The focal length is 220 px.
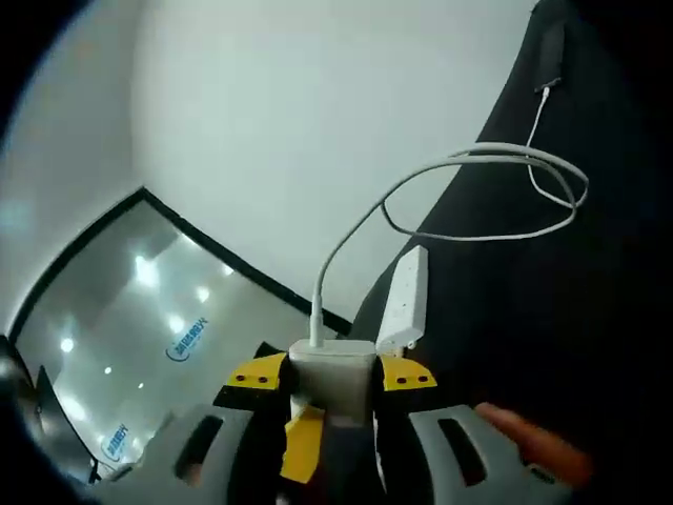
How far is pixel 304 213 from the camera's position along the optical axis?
72.1cm

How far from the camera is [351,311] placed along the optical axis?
94.4 cm

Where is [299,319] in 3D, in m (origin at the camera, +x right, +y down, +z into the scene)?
(-0.168, 0.311, 0.981)

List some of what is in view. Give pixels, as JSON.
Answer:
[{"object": "phone", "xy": [552, 47]}, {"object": "cable", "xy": [452, 179]}, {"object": "black table", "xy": [547, 316]}]

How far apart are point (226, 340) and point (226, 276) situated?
0.326m

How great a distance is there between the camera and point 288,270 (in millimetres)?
931

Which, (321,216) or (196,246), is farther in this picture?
(196,246)

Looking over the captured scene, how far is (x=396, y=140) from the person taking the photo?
1.581ft

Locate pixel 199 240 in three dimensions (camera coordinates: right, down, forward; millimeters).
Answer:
(-730, -60, 1028)

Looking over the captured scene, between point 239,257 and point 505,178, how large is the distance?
107.1 centimetres

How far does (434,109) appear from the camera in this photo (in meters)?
0.400

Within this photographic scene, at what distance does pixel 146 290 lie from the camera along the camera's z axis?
745 millimetres

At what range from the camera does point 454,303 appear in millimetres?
230

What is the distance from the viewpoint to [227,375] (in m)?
0.691

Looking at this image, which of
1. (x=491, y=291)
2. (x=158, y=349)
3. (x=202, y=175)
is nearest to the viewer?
(x=491, y=291)

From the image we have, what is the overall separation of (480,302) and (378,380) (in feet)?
0.495

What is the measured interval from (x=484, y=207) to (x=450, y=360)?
0.212m

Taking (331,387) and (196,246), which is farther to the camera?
(196,246)
